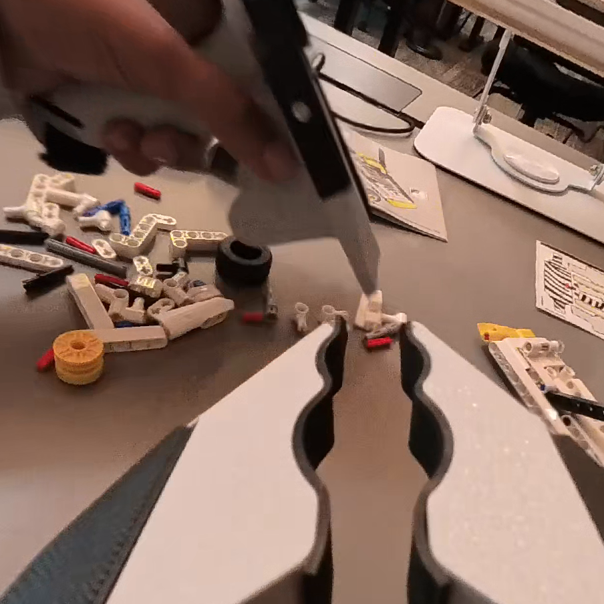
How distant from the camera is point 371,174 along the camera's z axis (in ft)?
1.43

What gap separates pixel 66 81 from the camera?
9.03 inches

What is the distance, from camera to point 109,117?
237 mm

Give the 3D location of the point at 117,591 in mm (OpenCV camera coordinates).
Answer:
(-23, 37, 67)

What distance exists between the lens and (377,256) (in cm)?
26.1

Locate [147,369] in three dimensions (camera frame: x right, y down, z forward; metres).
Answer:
(-0.065, 0.032, 0.246)

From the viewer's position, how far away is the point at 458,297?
0.35 meters

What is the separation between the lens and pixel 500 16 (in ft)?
1.38

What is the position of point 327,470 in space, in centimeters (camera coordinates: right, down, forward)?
(1.2, 7.3, 22.4)

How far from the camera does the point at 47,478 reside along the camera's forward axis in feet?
0.65

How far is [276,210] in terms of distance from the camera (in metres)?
0.25

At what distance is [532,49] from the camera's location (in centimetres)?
204.0
